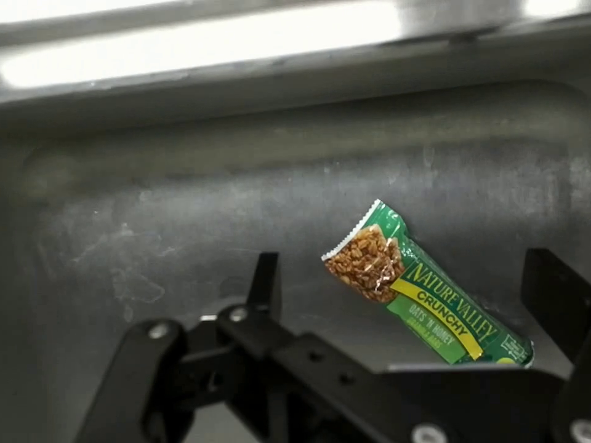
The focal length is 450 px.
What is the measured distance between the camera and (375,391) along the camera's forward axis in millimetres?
79

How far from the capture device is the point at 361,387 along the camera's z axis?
0.264 feet

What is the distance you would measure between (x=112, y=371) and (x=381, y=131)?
20.8cm

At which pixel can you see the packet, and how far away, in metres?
[436,296], 0.257 metres

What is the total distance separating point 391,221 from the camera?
26.3 centimetres

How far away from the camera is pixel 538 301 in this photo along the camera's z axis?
14.6 cm

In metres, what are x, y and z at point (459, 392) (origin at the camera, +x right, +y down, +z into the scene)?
(0.032, 0.034, 0.087)

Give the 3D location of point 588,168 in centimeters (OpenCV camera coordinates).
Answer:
(16.8, -3.1, 25.0)

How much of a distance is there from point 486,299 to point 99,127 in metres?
0.245

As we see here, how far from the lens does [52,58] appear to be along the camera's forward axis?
0.522ft

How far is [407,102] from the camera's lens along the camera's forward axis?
254 millimetres

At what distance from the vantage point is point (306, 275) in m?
0.289

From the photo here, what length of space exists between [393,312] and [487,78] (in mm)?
137

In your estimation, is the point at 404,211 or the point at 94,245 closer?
the point at 404,211

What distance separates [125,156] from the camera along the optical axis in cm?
28.3

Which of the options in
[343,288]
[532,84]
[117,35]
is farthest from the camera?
[343,288]

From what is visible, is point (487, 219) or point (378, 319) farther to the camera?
point (378, 319)

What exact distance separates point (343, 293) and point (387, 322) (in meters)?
0.034
